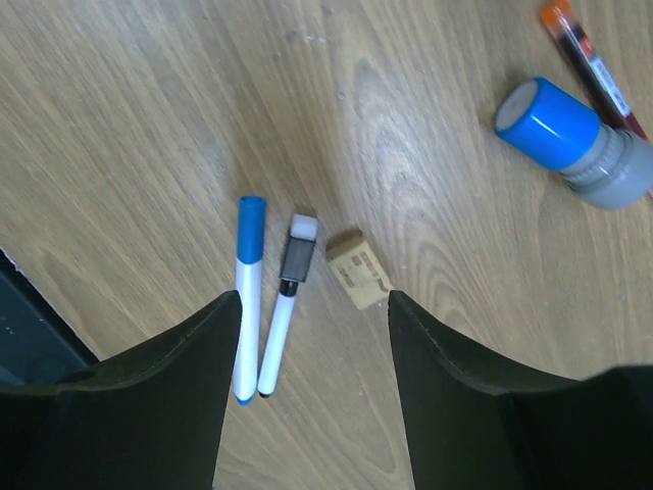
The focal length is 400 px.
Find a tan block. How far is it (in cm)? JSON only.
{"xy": [354, 264], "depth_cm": 19.2}
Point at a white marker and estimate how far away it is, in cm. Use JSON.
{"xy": [302, 237], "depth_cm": 18.6}
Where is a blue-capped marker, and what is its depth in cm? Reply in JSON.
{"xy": [250, 204], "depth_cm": 17.9}
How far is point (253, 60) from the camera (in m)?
0.162
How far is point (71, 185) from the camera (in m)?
0.177
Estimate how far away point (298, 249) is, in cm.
18.7
